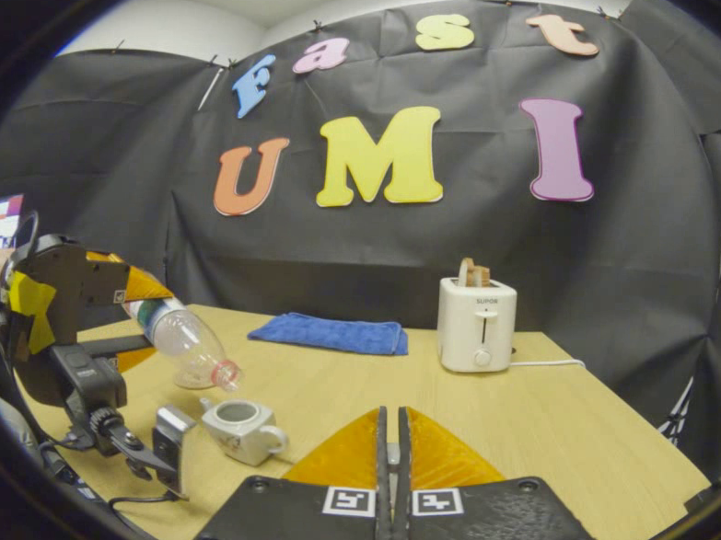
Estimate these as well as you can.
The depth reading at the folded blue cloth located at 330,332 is 65.3 cm.
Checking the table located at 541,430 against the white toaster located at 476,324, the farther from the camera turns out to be the white toaster.
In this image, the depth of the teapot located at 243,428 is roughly 20.4 cm.
